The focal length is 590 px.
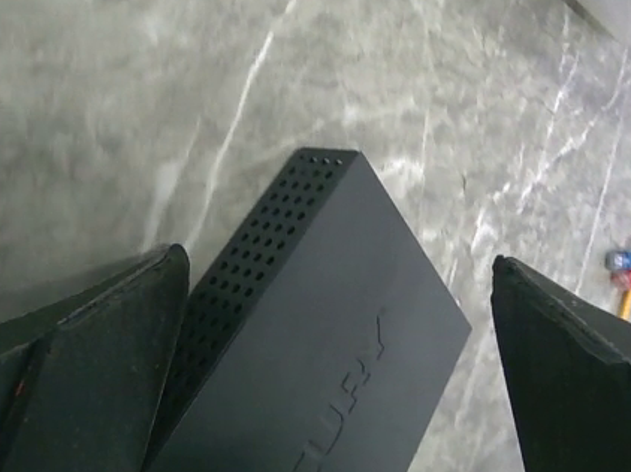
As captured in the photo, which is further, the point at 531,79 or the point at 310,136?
the point at 531,79

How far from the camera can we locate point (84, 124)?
0.14 m

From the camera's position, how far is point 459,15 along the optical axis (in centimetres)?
23.7

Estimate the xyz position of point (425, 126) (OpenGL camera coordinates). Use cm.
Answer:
(4.4, 4.4, -22.9)

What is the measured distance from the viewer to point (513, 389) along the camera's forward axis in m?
0.13

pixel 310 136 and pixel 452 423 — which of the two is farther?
pixel 452 423

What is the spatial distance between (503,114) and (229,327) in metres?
0.19

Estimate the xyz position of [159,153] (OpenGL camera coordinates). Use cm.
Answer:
(-3.9, 2.1, -14.9)

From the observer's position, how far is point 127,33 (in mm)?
139

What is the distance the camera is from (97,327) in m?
0.11

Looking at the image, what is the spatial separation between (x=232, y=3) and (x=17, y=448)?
120mm

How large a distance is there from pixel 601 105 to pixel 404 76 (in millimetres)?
221

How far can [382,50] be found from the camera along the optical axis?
20.5cm

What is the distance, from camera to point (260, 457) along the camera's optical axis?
155 mm

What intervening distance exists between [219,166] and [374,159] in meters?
0.07

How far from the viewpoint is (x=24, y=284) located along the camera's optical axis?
0.430 ft

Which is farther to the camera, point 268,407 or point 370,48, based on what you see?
point 370,48

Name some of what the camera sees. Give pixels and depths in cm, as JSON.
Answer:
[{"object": "box", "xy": [314, 387], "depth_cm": 16.6}]
